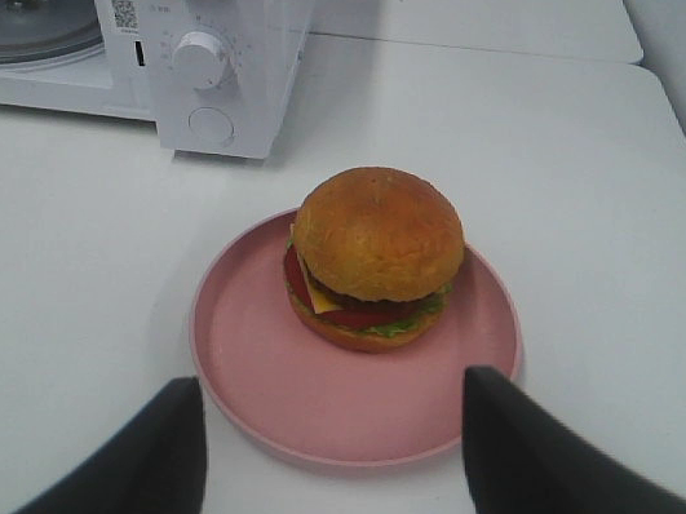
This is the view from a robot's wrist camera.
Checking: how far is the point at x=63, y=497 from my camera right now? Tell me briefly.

The distance from the camera to the point at x=63, y=497 is 7.9cm.

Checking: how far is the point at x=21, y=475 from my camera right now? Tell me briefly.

The distance from the camera to the point at x=21, y=475 is 36.2cm.

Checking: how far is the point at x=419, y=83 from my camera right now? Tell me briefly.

The distance from the camera to the point at x=419, y=83 is 65.5cm.

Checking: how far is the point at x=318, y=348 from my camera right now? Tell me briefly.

The distance from the camera to the point at x=318, y=348 is 42.3cm.

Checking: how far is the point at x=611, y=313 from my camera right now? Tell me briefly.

The distance from the camera to the point at x=611, y=313 is 46.7cm.

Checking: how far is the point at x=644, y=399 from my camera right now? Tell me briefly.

The distance from the camera to the point at x=644, y=399 is 42.1cm.

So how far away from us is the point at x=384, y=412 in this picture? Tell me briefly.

The range from the camera to the point at x=384, y=412 is 39.4cm.

